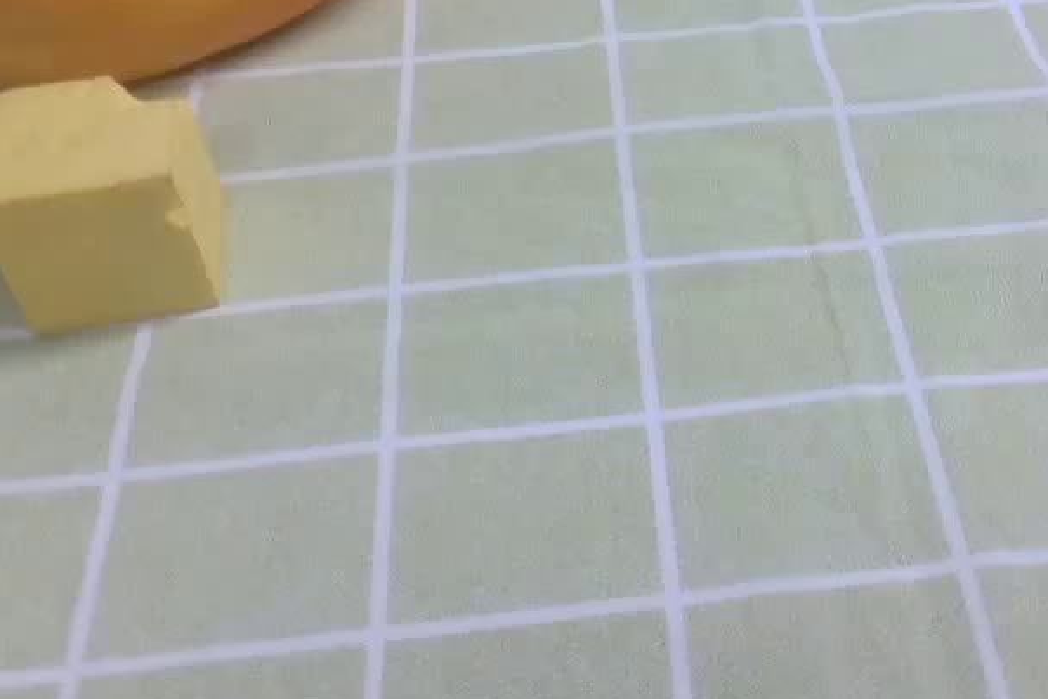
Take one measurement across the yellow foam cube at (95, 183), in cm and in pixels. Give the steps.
Real size ≈ 4.8 cm
Endpoints: (77, 80), (120, 323)
Size in pixels = sqrt((120 - 77)^2 + (323 - 80)^2) = 247 px
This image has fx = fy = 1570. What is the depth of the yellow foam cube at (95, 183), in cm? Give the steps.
Depth = focal length * real size / size in pixels = 1570 * 4.8 / 247 = 30.5 cm
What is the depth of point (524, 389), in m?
0.294
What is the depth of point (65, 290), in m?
0.302
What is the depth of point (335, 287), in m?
0.317
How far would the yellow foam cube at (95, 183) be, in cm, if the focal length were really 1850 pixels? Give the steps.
Depth = focal length * real size / size in pixels = 1850 * 4.8 / 247 = 36.0 cm
